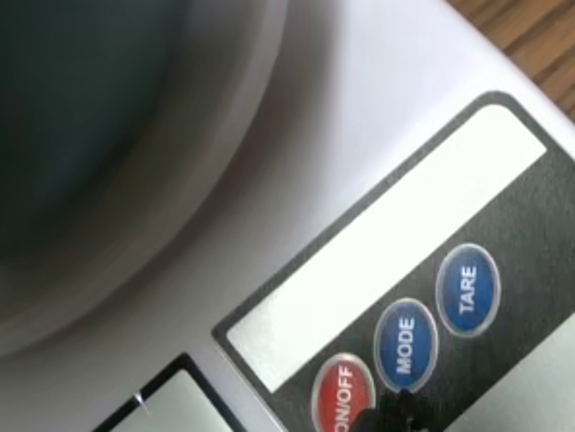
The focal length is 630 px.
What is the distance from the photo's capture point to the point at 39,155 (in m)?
0.082

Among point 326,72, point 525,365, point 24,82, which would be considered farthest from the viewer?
point 326,72

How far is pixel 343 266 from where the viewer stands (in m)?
0.111

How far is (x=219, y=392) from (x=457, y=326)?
1.69 inches

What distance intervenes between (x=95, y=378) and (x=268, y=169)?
0.159 ft

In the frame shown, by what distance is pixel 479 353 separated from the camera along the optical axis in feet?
0.335

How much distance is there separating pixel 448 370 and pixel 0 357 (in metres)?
0.080

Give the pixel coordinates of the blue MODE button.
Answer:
[401, 341]

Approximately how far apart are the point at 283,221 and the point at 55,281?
0.127 ft

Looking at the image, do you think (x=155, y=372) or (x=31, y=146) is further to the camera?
(x=155, y=372)

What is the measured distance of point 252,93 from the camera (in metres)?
0.116

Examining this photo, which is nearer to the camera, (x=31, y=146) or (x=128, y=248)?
(x=31, y=146)

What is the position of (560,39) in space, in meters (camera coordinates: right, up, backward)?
(0.059, 0.039, -0.129)

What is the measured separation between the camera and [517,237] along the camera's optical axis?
0.340 ft

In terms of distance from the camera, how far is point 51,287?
11.2 cm

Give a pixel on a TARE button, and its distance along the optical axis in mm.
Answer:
[469,291], 104 mm

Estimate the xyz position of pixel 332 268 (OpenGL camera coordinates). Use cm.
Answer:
(0.8, -0.9, -11.2)

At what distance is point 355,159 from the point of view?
11.5 centimetres

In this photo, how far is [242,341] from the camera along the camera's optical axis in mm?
114
